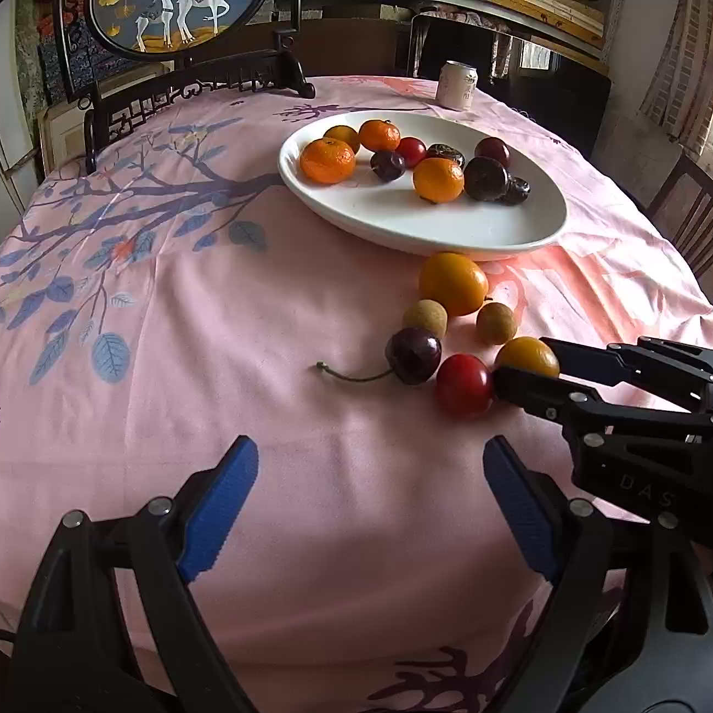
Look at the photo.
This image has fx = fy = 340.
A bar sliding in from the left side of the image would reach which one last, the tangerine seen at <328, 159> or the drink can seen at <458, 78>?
The drink can.
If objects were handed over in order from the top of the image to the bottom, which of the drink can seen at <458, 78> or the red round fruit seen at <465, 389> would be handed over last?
The red round fruit.
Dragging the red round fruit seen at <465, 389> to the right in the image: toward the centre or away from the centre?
Away from the centre.
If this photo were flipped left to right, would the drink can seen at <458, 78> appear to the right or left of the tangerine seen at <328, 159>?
Left.
